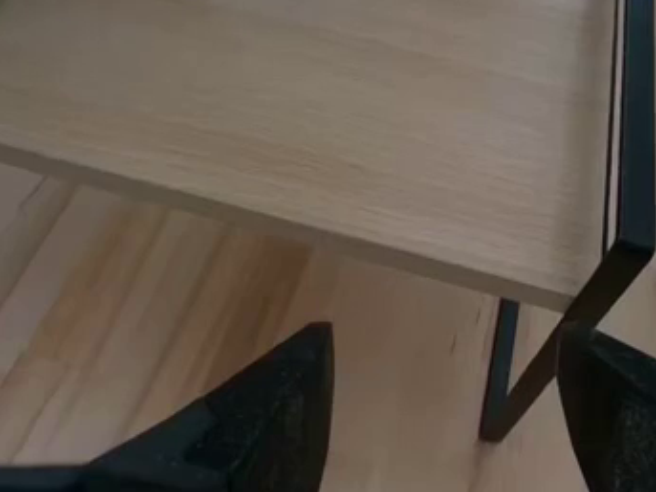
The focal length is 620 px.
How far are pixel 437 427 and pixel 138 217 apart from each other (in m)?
0.208

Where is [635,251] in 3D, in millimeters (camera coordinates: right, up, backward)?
(83, -2, -158)

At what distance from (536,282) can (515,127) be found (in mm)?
67

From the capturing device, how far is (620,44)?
22.6cm

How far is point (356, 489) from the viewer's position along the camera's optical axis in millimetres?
295

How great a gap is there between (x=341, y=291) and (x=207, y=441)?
0.287 metres

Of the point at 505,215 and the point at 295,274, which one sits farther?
the point at 295,274

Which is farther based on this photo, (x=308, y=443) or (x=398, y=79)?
(x=398, y=79)

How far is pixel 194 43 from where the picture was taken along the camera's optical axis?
243mm

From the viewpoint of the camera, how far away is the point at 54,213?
0.376 m

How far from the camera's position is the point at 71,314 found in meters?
0.341

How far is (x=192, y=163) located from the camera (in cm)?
21.1

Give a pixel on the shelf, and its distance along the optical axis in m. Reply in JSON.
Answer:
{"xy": [284, 73], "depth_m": 0.236}

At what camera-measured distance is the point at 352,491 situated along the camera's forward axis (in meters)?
0.294

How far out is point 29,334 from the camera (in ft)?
1.098

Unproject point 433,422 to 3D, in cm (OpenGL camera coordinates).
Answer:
(5.4, -9.0, -31.3)

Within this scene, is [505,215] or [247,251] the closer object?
[505,215]

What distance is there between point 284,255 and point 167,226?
70mm
